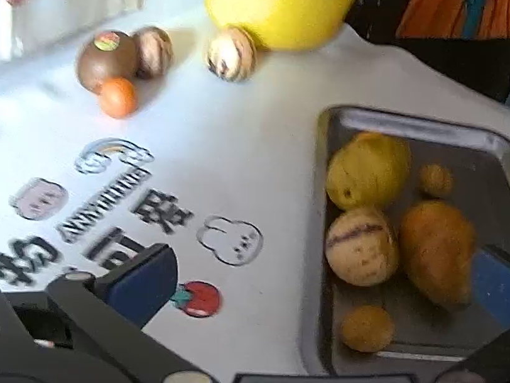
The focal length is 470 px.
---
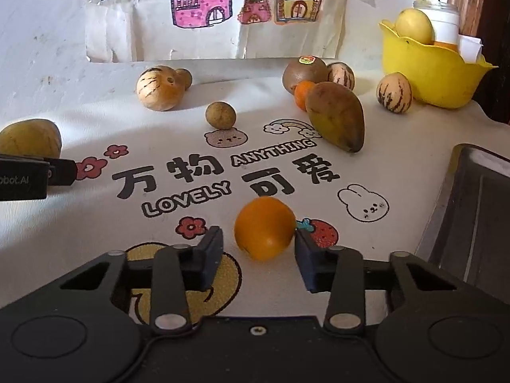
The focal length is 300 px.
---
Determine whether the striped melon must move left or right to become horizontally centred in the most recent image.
right
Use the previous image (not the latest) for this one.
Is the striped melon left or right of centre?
right
